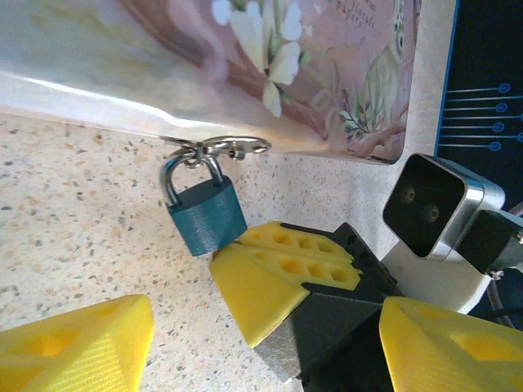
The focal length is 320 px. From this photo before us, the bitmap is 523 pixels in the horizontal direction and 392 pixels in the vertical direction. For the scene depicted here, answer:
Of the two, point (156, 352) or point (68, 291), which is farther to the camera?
point (156, 352)

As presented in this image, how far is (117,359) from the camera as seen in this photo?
7.3 centimetres

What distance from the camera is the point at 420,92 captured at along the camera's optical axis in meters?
0.485

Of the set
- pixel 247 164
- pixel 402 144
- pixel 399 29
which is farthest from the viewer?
pixel 247 164

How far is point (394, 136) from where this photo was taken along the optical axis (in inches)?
6.27

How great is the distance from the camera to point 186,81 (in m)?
0.062

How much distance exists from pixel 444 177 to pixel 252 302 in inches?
3.97

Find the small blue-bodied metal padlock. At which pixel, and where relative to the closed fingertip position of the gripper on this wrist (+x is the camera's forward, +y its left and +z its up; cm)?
(206, 217), offset (1.8, 2.1, 2.7)

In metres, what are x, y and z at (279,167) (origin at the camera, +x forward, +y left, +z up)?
(0.231, -0.013, 0.020)

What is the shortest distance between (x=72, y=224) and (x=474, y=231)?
0.168 meters

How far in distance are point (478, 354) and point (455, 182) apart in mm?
86

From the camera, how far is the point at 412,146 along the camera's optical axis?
0.487 metres

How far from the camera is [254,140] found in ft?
0.279

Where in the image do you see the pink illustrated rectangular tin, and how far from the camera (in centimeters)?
[286, 73], 8.7 centimeters

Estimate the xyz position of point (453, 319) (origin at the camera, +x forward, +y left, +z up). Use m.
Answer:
(0.073, -0.045, -0.029)

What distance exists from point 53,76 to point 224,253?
0.097 metres

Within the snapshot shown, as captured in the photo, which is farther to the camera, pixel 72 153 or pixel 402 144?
pixel 402 144

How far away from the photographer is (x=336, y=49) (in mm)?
107

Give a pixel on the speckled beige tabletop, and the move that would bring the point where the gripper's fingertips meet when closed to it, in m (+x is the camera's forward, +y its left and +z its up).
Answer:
(82,237), offset (0.039, 0.076, 0.017)

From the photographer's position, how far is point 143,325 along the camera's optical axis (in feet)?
0.287
